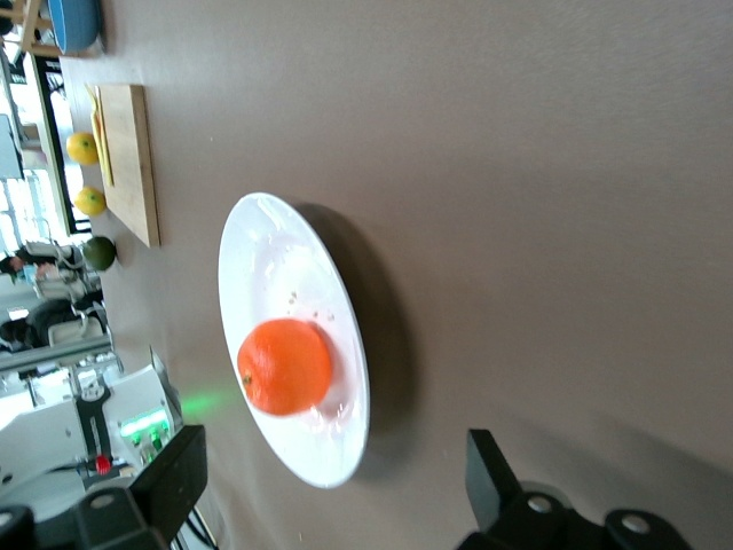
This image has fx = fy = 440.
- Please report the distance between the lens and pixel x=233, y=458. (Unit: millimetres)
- ~598 mm.
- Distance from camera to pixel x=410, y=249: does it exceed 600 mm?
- No.
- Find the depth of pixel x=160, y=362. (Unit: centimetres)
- ~84.9 cm.
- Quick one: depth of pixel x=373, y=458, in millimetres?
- ~328 mm.
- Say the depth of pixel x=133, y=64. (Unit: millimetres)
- ~637 mm.
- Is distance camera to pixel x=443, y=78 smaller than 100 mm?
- No.
